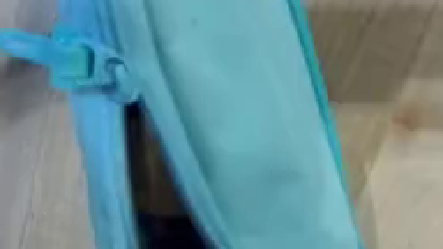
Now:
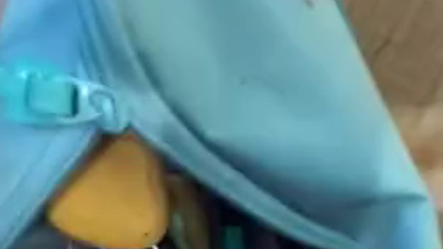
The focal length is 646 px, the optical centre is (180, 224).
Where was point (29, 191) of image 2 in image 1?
moved
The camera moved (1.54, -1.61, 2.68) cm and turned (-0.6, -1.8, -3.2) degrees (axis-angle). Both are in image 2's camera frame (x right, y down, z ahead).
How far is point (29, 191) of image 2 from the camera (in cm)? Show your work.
Same point in image 1: it moved, so can't triangulate
Depth ≈ 18.8 cm
